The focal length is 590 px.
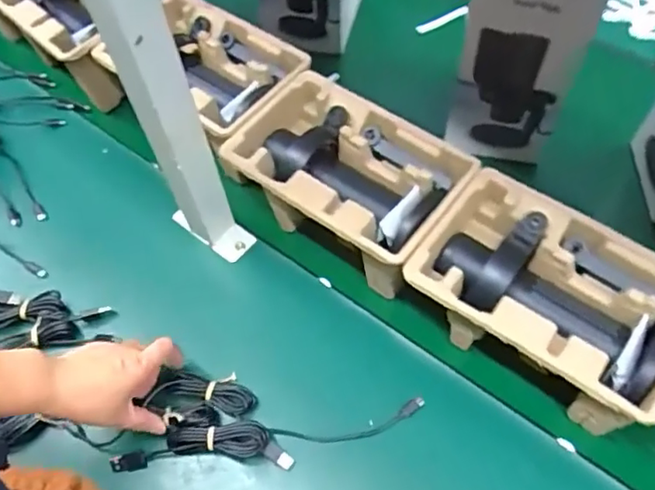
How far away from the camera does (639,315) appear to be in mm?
500

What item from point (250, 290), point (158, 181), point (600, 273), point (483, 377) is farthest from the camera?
point (158, 181)

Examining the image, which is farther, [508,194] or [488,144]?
[488,144]

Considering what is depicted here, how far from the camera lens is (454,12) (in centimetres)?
81.7

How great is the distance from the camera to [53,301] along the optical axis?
608mm

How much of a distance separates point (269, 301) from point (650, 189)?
0.439m

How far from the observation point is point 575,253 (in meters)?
0.525

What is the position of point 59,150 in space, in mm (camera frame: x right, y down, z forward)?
(-339, -120, 745)

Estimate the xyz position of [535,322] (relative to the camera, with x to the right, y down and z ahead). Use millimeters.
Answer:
(171, 63, 482)

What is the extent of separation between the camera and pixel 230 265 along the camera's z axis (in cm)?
64.6

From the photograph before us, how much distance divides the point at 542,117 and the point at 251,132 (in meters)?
0.310

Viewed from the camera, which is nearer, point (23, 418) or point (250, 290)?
point (23, 418)

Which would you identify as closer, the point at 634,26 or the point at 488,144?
the point at 488,144

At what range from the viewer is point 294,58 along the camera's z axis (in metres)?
0.656

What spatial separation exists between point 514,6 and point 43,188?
22.71 inches

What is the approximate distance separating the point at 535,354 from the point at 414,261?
0.408 ft

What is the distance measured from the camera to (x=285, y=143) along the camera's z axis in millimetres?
617

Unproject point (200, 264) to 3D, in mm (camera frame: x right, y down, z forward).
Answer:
(-141, 22, 654)

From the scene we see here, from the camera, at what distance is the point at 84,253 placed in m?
0.690

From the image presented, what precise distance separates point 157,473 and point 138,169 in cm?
37.1

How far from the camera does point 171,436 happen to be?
1.748 feet

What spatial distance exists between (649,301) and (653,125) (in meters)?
0.247

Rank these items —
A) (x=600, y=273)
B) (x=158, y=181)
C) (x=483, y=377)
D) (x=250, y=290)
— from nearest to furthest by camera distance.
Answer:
(x=600, y=273) < (x=483, y=377) < (x=250, y=290) < (x=158, y=181)
